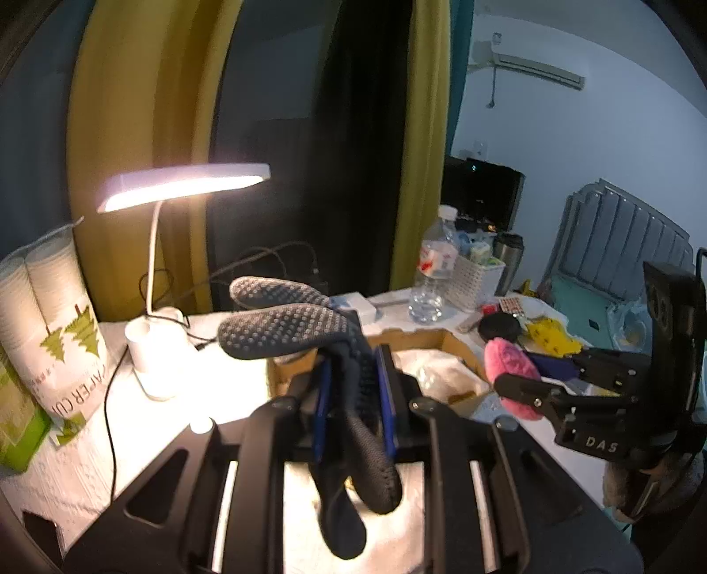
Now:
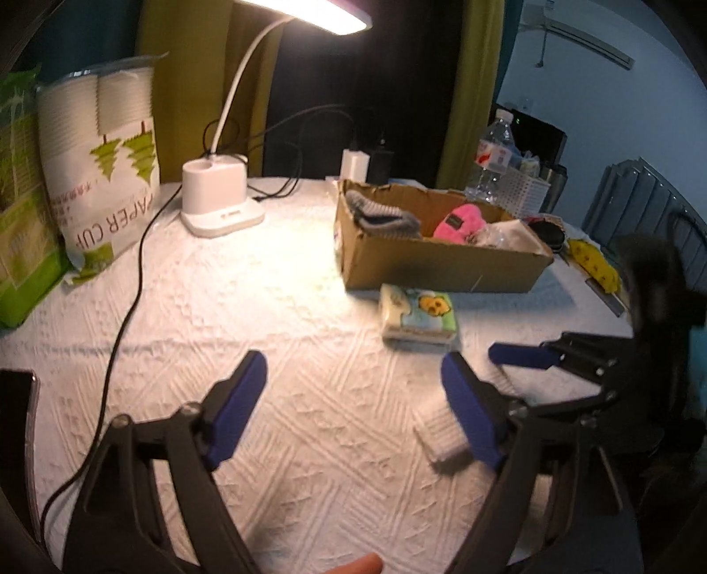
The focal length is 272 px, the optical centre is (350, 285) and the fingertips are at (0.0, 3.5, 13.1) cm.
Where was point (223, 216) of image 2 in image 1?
[169, 377]
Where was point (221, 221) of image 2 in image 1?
[168, 381]
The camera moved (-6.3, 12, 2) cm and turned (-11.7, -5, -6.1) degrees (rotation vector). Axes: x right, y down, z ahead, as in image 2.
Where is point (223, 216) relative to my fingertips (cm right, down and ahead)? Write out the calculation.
In image 1: (169, 377)
Lens distortion: too large to triangulate
Estimated depth: about 30.1 cm
Right of the camera: about -15.7 cm
Down from the camera: about -8.6 cm
From the fingertips = (right, down, depth) - fingertips = (-15.7, -8.6, 30.1) - (0.0, 3.5, 13.1) = (-15.7, -12.1, 17.0) cm
Would the fingertips close on that exact spot? no
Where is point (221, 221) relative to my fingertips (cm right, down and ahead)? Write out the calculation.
In image 1: (168, 381)
Lens distortion: too large to triangulate
Estimated depth: about 29.1 cm
Right of the camera: about -15.4 cm
Down from the camera: about -7.6 cm
From the fingertips = (right, down, depth) - fingertips = (-15.4, -7.6, 29.1) - (0.0, 3.5, 13.1) = (-15.4, -11.1, 16.0) cm
Would the fingertips close on that exact spot? no
